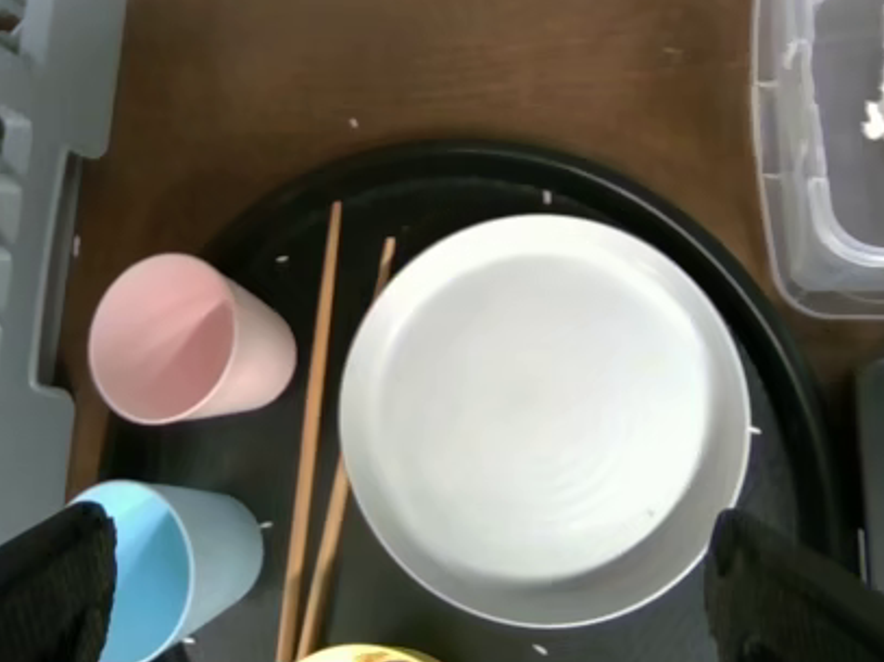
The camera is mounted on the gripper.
**Distance of the grey-white plate located at column 546, row 406 from the lens? A rough figure will do. Use a full sentence.**
The camera is separated from the grey-white plate located at column 546, row 406 by 13 inches.

**What would you say the width of the grey-white plate located at column 546, row 406 is? A rough figure will do. Use a full sentence.**
The width across the grey-white plate located at column 546, row 406 works out to 7 inches.

